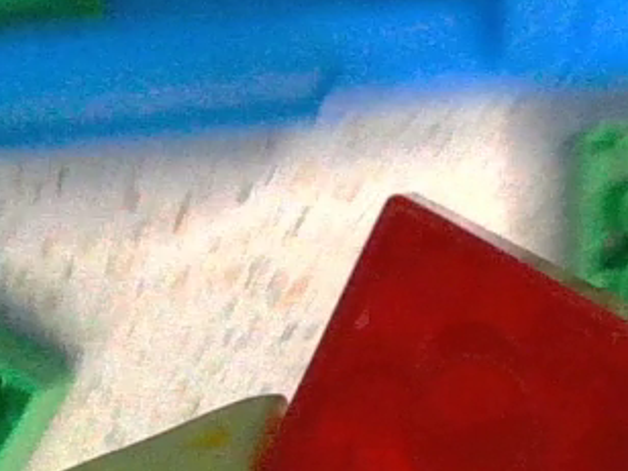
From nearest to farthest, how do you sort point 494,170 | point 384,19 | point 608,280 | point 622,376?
point 622,376
point 384,19
point 608,280
point 494,170

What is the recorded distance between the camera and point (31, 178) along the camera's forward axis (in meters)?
0.19

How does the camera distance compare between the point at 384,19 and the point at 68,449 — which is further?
the point at 68,449

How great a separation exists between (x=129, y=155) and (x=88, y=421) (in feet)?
0.20

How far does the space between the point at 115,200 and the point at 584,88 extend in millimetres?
112

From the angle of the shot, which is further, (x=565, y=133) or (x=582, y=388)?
(x=565, y=133)

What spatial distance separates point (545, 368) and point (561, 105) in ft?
0.41

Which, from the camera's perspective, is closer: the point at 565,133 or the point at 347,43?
the point at 347,43

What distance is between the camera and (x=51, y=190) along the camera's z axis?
0.623 feet

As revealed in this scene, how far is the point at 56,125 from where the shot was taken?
15.1cm

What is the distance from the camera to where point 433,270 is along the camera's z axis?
7.1 cm

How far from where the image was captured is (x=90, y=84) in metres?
0.13

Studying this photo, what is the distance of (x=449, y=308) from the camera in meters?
0.07

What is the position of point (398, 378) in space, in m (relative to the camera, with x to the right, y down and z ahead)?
(0.008, 0.013, 0.073)

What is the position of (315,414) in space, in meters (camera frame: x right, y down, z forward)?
(0.000, 0.016, 0.075)

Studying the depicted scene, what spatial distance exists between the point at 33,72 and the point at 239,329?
3.08 inches

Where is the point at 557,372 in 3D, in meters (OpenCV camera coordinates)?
(0.022, 0.012, 0.069)

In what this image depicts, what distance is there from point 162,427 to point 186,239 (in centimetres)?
4.2

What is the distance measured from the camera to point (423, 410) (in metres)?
0.07

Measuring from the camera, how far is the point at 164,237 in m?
0.19

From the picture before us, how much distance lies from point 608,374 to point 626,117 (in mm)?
127

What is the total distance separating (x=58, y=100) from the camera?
0.434 feet

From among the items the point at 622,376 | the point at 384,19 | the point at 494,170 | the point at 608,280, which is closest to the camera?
the point at 622,376
